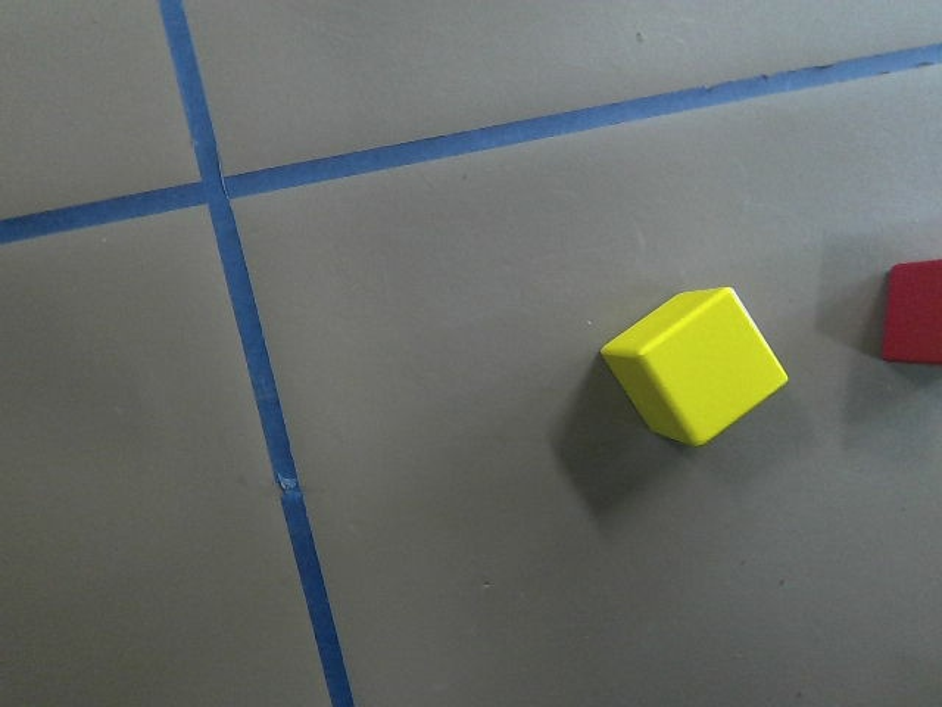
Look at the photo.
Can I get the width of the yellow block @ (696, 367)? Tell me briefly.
Probably around 2.5 inches.
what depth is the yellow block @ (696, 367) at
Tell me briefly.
Close to 11.1 inches.
